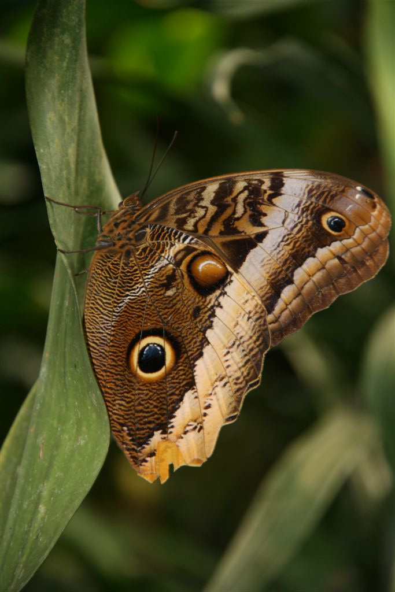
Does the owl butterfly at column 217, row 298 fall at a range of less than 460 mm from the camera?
Yes.
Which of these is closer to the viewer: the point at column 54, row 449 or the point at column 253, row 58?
point at column 54, row 449
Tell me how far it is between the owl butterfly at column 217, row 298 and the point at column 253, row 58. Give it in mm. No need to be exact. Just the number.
121
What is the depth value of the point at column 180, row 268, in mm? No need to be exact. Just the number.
221
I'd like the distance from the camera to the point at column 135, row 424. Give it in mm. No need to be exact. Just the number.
212
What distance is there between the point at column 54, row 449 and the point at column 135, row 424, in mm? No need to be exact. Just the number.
42
